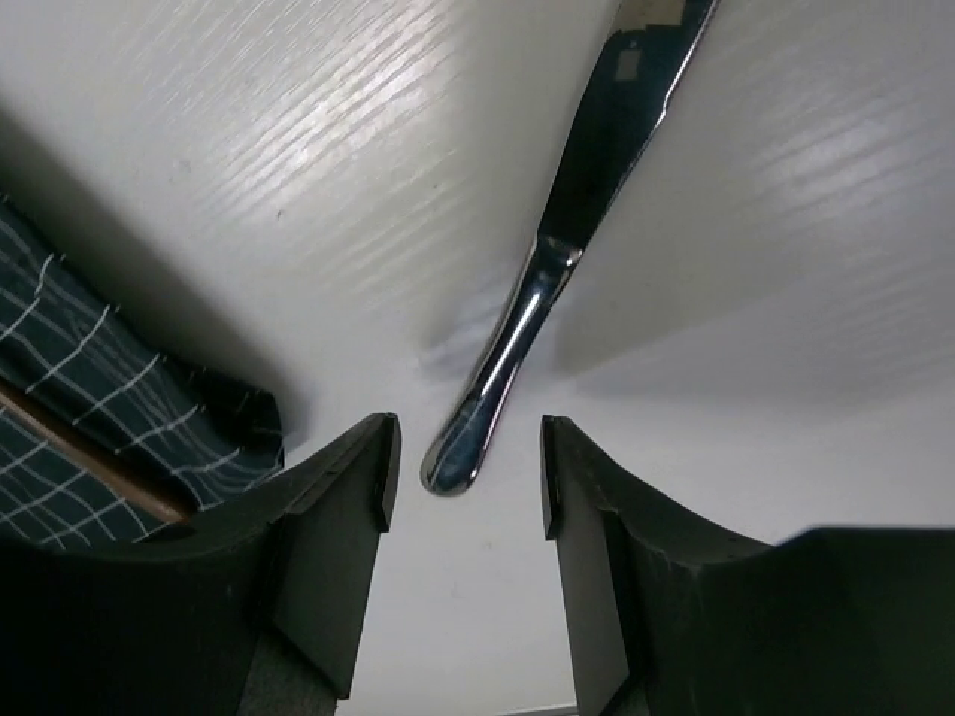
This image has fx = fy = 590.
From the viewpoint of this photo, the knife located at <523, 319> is 14 cm away.
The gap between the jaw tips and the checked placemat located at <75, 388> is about 13 cm.
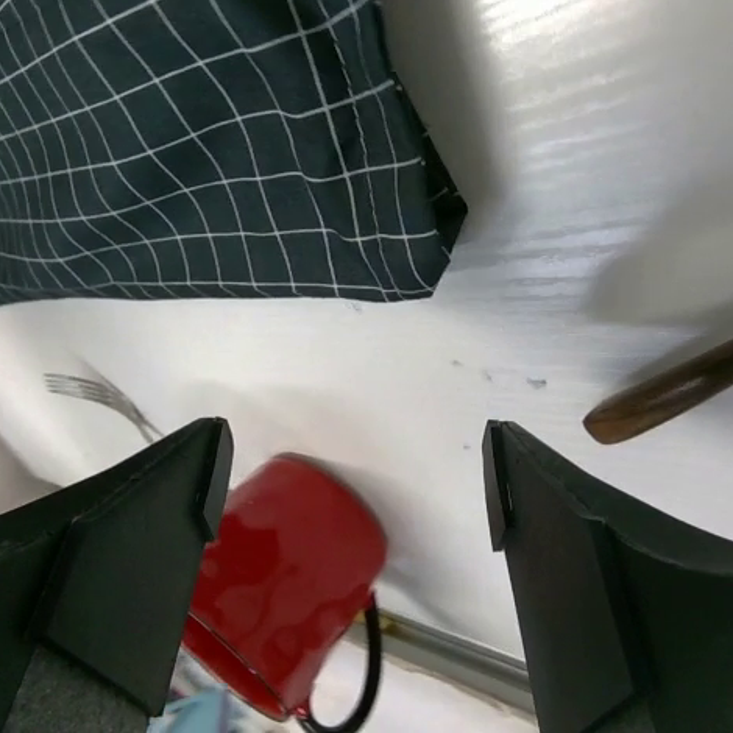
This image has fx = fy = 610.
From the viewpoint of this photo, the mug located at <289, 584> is 25 cm away.
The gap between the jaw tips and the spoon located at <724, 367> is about 9 cm.
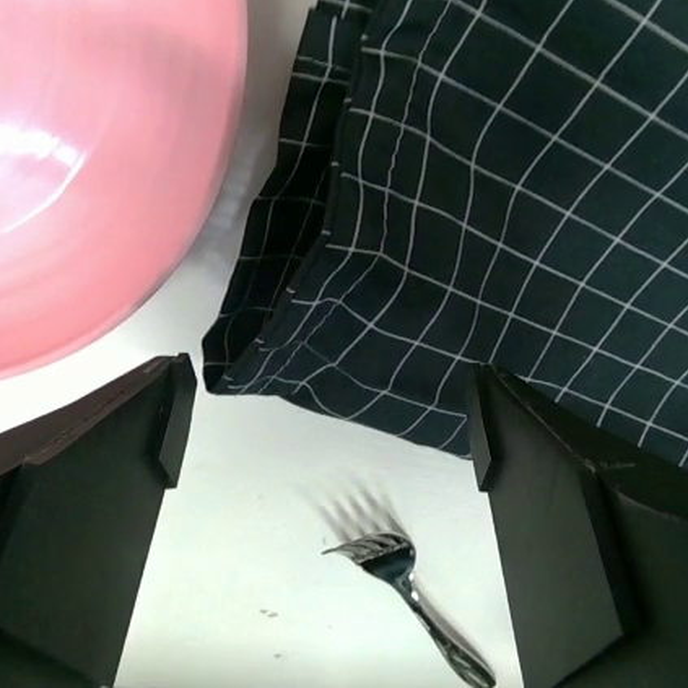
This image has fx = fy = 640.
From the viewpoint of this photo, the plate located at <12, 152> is 16 cm away.
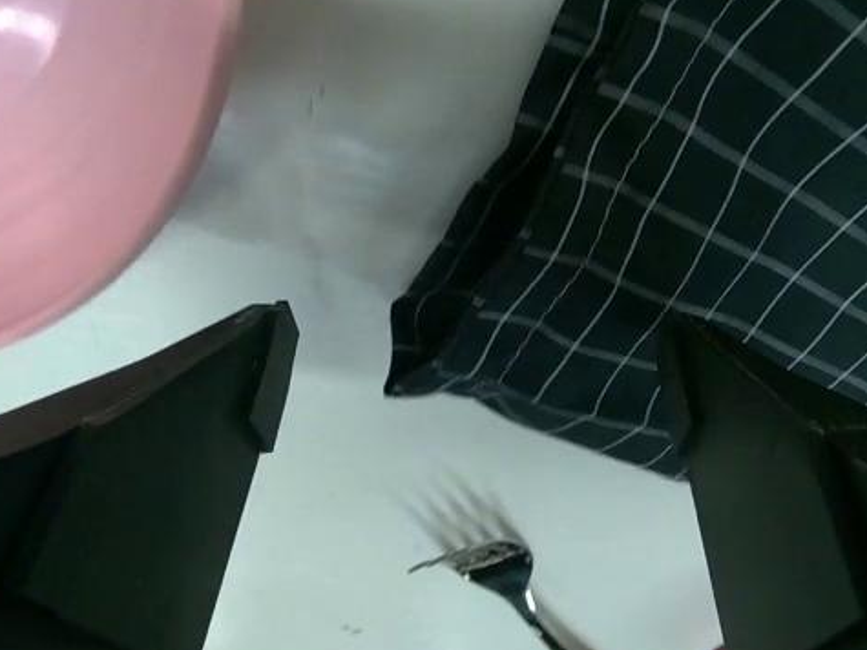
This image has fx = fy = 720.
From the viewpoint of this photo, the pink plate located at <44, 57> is 13 cm away.
